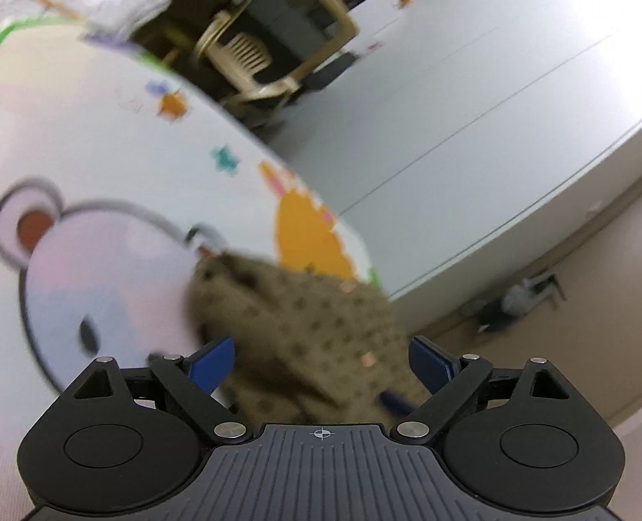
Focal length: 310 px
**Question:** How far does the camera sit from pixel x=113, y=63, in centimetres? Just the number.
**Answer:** 24.7

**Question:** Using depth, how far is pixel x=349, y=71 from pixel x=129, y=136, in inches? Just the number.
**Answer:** 58.8

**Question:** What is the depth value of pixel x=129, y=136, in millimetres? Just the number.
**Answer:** 237

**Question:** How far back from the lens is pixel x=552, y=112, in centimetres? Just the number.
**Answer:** 74.5

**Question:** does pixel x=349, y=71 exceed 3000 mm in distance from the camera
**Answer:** No.

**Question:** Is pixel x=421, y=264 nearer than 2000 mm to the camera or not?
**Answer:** Yes.

